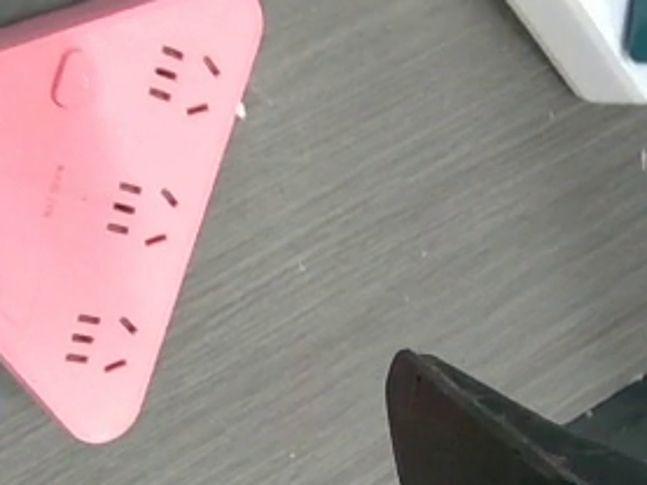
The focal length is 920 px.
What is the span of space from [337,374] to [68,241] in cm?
13.7

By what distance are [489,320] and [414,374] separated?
25.6 centimetres

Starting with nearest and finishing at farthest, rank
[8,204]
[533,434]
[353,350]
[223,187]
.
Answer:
[533,434], [8,204], [223,187], [353,350]

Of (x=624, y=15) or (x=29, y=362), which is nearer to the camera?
(x=29, y=362)

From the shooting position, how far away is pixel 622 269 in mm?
418

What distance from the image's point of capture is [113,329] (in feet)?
0.908

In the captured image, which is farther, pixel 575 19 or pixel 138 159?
pixel 575 19

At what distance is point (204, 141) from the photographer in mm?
281

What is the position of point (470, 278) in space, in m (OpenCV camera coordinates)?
(0.057, 0.015, 0.380)

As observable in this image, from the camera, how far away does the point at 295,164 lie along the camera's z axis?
1.088 ft

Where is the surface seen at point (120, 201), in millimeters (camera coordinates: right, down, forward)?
(-60, -12, 268)

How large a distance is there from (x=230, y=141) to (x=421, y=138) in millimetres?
78

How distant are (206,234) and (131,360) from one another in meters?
0.058

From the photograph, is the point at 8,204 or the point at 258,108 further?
the point at 258,108

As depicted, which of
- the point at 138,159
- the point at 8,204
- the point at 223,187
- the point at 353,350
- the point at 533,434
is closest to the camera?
the point at 533,434

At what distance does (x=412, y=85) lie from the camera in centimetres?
34.9

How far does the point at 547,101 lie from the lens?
380mm

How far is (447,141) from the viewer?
0.361 metres

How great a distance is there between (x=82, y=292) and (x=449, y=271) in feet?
0.528

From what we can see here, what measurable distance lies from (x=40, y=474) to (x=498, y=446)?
0.242 meters

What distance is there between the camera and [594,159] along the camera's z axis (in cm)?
39.8

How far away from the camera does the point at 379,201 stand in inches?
13.85

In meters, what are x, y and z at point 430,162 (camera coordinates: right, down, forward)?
(0.039, -0.030, 0.360)
